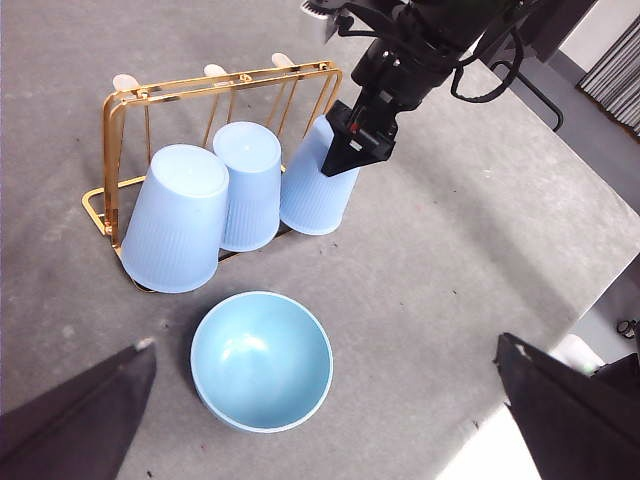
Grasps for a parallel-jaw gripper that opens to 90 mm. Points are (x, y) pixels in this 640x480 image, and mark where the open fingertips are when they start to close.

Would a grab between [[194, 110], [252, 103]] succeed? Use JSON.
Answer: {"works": false, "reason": "too_narrow"}

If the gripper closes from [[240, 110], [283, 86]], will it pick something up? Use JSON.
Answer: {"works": false, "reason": "too_narrow"}

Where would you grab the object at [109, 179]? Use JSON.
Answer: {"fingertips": [[206, 85], [243, 129]]}

